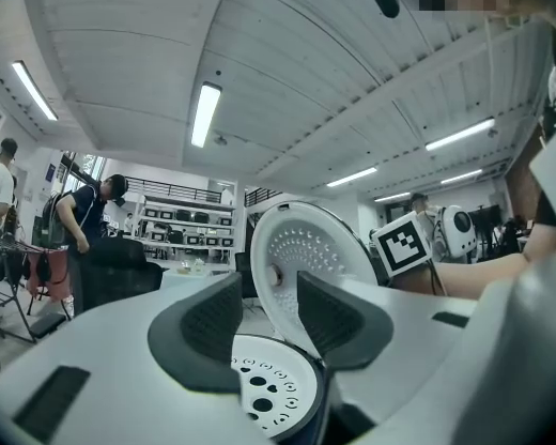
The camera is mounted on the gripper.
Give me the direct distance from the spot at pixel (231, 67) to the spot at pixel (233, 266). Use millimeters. 3362 millimeters
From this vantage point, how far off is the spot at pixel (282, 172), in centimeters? 376.9 centimeters
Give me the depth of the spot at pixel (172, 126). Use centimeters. 191.1 centimeters
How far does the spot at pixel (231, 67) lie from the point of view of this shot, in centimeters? 115.3 centimeters
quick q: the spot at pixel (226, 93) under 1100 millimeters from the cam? no
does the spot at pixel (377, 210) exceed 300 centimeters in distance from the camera yes
